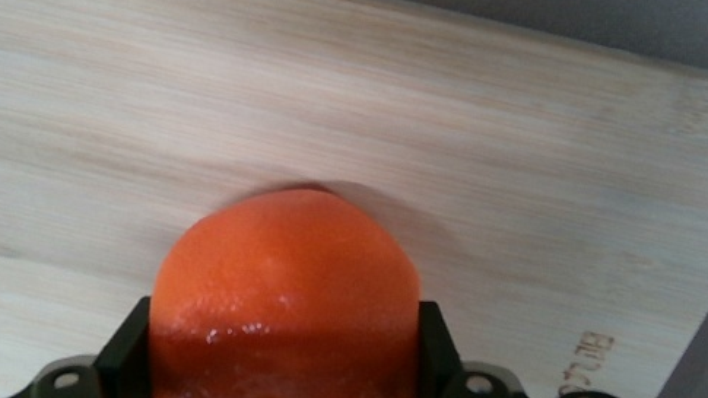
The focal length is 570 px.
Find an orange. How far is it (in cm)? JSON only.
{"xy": [282, 338], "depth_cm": 12.5}
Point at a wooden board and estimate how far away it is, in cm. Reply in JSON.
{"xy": [88, 94], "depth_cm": 16.5}
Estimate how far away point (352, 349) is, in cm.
12.6
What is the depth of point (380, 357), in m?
0.129
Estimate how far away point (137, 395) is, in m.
0.131
